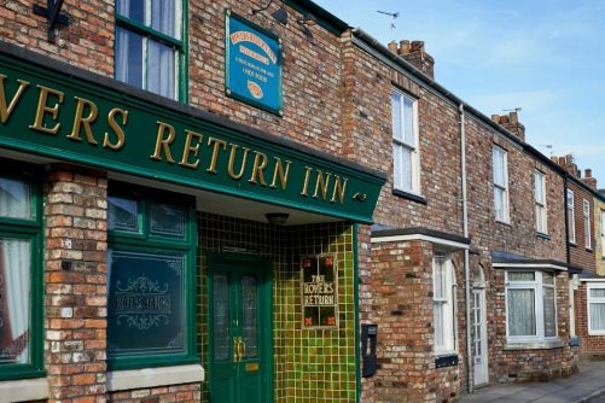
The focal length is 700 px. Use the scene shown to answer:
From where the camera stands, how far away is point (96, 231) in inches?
249

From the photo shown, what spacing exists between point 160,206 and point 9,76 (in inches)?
92.9

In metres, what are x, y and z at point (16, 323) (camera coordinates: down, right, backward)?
(1.04, -2.43, -5.81)

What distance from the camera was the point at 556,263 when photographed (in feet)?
60.2

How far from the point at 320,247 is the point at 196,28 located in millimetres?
3648

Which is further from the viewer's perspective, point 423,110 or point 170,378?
point 423,110

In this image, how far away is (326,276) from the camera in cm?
1012

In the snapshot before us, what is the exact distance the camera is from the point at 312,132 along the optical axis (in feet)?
34.0

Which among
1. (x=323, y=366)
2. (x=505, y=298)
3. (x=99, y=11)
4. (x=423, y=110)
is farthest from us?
(x=505, y=298)

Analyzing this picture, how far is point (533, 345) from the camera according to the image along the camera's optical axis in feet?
57.5

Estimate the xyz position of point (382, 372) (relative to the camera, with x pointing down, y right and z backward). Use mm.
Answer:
(2815, 1308, -11372)

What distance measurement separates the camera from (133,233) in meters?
7.03

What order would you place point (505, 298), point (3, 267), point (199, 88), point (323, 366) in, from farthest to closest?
1. point (505, 298)
2. point (323, 366)
3. point (199, 88)
4. point (3, 267)

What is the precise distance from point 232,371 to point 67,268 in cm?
390

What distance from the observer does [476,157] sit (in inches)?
661

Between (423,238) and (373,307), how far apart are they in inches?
55.0

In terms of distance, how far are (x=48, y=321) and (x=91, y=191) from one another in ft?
4.01

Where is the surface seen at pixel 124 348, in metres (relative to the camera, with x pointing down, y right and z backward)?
(1.45, -1.76, -6.80)

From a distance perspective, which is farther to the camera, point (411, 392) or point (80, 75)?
point (411, 392)

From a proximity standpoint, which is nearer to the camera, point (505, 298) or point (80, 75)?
point (80, 75)

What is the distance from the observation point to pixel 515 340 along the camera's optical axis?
696 inches

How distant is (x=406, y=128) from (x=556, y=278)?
8.03 meters

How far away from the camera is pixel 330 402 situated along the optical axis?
9.83 meters
